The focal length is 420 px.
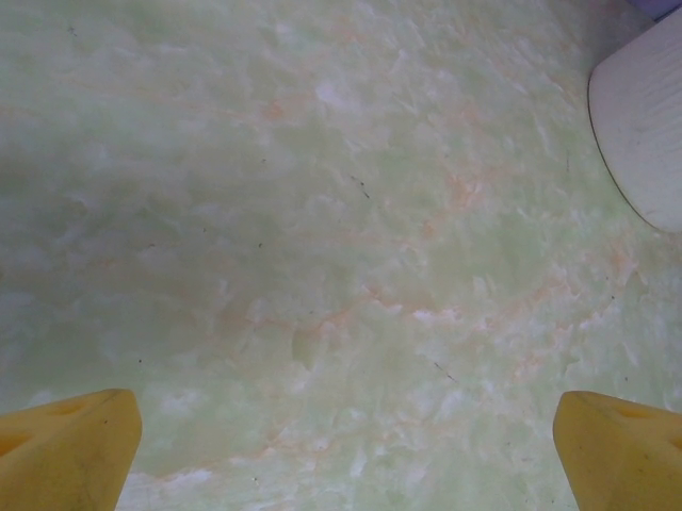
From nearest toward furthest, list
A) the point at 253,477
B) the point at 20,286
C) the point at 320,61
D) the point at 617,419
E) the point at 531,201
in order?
the point at 617,419 < the point at 20,286 < the point at 253,477 < the point at 320,61 < the point at 531,201

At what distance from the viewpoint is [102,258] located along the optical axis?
0.571 ft

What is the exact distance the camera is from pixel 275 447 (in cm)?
19.2

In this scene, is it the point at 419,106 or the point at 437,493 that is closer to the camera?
the point at 437,493

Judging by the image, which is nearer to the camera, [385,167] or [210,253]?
[210,253]

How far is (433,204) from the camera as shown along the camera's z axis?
285mm

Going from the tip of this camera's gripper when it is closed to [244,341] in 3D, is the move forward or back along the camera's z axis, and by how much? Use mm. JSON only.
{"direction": "forward", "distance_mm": 101}

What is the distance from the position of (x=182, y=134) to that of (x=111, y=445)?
159 mm

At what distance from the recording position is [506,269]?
1.016ft

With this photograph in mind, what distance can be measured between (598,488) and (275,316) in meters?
0.153

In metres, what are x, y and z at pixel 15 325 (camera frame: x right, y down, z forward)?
(-0.121, 0.026, 0.154)

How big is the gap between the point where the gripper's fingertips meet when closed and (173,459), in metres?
0.115

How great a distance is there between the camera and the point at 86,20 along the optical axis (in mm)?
194

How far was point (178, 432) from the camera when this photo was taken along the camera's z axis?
17.3cm

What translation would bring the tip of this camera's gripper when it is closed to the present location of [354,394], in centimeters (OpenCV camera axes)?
(0.6, 4.3, 12.4)

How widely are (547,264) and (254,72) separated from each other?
264 millimetres

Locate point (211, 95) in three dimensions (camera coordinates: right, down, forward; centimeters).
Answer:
(-6.8, -8.4, 21.9)

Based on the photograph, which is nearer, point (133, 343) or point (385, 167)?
point (133, 343)

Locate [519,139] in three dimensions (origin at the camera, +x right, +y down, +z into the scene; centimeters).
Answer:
(15.5, -10.0, 36.1)

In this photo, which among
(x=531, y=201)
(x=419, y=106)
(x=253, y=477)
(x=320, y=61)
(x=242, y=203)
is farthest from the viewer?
(x=531, y=201)

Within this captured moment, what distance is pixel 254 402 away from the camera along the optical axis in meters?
0.192

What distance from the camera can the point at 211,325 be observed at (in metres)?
0.191

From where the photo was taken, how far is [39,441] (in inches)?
2.64

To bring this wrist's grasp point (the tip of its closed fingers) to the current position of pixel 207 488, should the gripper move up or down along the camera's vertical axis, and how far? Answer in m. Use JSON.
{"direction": "down", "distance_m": 0.068}

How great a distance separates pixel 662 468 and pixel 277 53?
0.254 meters

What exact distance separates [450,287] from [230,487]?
0.172 meters

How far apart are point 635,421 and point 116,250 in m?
0.184
